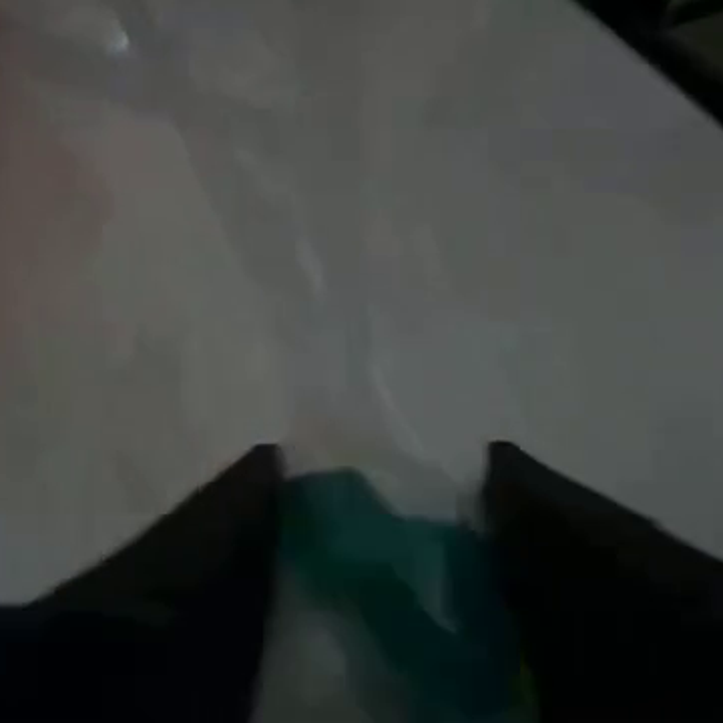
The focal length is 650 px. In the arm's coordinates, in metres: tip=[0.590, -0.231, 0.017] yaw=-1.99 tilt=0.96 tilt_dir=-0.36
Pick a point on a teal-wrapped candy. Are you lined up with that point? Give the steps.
Teal-wrapped candy: pixel (378, 553)
Spot straight below the gripper: (392, 481)
Offset right in the picture ~ -0.002 m
Offset up in the picture ~ -0.013 m
Picture right, in the arm's axes = (cos(yaw), sin(yaw)) = (cos(-1.99), sin(-1.99)) = (-0.407, -0.913)
Picture up, in the arm's axes = (-sin(yaw), cos(yaw)) = (0.913, -0.407)
Move = offset right * picture right + offset up * picture up = -0.002 * (-0.407, -0.913) + (-0.013) * (0.913, -0.407) = (-0.011, 0.007) m
Target = tip + move = (0.590, -0.231) + (-0.011, 0.007) = (0.579, -0.224) m
Length of the move = sqrt((-0.011)**2 + 0.007**2) = 0.013 m
Lined up (within 0.02 m)? 0.013 < 0.02, so yes
